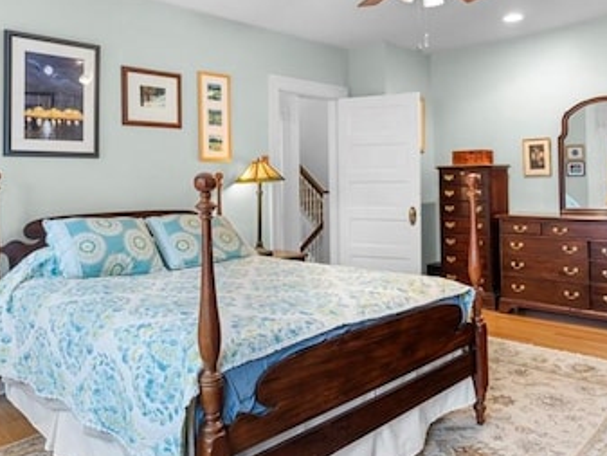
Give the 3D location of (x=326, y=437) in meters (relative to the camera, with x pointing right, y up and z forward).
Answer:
(0.09, -0.74, 2.02)

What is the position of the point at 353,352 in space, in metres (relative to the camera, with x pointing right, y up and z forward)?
(0.19, -0.46, 2.12)

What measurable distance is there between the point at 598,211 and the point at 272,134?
2.96 metres

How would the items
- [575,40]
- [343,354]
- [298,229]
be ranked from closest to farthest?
[343,354], [575,40], [298,229]

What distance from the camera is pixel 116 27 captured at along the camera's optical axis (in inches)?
149

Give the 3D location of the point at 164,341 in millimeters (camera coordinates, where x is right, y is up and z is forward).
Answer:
(-457, -366, 1847)

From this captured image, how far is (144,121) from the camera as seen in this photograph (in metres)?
3.98

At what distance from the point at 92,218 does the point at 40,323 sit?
921 mm

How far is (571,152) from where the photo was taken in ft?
16.2

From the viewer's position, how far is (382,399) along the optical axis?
7.40 feet

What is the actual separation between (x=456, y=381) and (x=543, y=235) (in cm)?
259

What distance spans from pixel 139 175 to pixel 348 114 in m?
2.18

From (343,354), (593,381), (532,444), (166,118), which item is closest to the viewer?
(343,354)

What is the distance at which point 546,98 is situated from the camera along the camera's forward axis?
5.09 metres

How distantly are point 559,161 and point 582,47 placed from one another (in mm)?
1058

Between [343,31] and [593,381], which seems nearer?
[593,381]

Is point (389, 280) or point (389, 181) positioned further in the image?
point (389, 181)

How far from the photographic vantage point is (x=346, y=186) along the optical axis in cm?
528

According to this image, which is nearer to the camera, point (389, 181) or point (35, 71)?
point (35, 71)

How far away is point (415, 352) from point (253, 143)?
2.80 metres

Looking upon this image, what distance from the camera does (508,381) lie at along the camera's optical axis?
3.38m

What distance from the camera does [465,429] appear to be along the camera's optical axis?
9.07 feet

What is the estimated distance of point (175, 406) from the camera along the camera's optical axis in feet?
5.62
